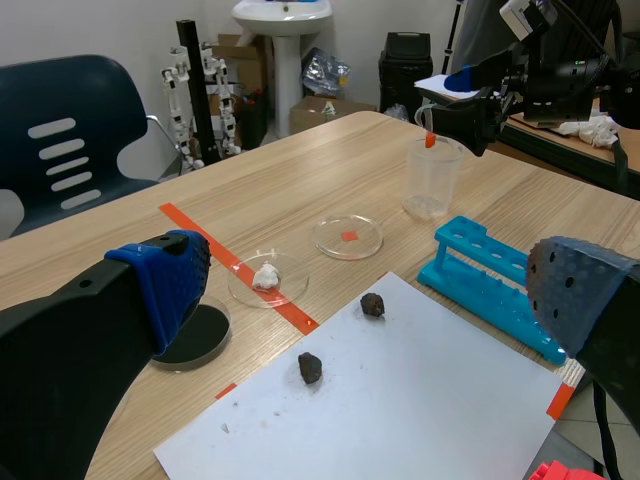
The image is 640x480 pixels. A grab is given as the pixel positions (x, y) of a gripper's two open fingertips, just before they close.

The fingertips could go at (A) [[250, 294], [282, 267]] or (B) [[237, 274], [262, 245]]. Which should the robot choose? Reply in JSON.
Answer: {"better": "A", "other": "misses"}

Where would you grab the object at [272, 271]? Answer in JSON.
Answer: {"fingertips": [[243, 282], [286, 278]]}

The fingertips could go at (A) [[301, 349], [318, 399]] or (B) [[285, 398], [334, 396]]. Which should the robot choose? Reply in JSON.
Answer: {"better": "A", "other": "misses"}

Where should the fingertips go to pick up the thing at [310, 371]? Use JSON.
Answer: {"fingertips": [[286, 373], [333, 372]]}

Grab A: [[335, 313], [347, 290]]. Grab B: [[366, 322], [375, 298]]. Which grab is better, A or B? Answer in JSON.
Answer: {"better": "B", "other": "misses"}

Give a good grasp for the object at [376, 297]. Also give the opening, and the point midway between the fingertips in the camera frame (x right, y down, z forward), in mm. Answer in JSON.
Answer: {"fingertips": [[362, 331], [378, 291]], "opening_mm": 61, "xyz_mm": [51, 67, 419]}

